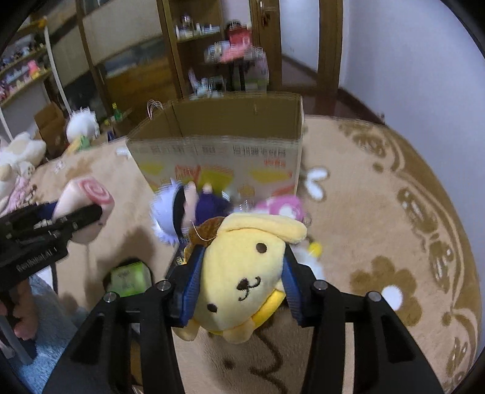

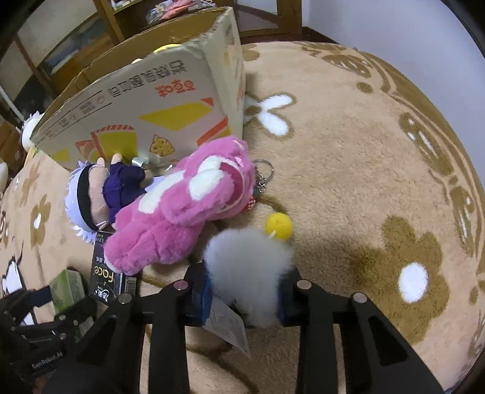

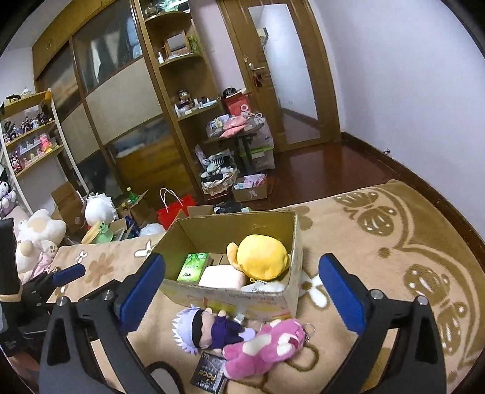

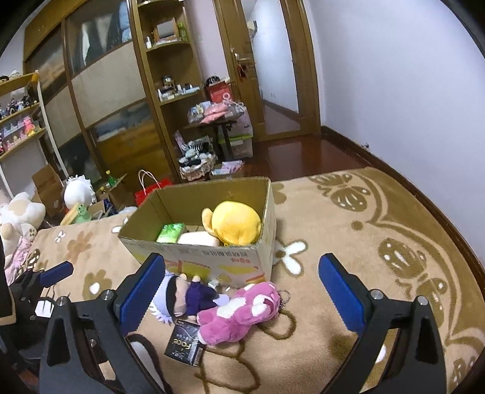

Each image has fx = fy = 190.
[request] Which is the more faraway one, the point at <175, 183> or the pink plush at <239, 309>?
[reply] The point at <175, 183>
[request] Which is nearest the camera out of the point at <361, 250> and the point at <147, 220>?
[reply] The point at <361, 250>
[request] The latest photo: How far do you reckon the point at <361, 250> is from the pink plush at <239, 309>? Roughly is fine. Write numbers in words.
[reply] Two hundred twenty-two millimetres
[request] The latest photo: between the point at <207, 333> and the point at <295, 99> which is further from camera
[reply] The point at <295, 99>
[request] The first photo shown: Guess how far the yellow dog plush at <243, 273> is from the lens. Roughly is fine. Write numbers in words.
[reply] Ninety-seven millimetres
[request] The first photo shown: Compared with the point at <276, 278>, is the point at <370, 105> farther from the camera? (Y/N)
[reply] Y
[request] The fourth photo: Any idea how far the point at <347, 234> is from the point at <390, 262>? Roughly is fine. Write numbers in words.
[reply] One hundred millimetres
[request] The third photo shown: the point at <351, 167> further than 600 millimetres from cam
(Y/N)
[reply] Y
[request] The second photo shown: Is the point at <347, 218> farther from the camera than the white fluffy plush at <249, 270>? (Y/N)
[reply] Y
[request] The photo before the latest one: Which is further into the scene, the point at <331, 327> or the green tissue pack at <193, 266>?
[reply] The green tissue pack at <193, 266>
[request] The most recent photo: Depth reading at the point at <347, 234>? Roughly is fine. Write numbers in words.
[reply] Three hundred millimetres
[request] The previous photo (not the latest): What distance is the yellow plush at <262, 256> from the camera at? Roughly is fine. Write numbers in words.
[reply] Two hundred eighty-eight millimetres
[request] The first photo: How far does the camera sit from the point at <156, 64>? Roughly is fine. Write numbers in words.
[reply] One thousand forty-seven millimetres
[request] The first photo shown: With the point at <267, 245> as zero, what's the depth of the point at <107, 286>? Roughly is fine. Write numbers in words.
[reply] Ninety-five millimetres
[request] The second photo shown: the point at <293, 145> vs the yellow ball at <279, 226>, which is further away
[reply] The point at <293, 145>
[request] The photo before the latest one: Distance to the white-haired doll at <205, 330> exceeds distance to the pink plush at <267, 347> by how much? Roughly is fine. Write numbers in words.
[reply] Fifty-five millimetres
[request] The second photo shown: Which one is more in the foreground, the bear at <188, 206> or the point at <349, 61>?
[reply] The bear at <188, 206>
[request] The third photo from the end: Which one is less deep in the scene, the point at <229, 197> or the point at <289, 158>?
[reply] The point at <229, 197>
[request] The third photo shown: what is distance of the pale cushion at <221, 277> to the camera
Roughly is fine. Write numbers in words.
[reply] Two hundred eighty-nine millimetres
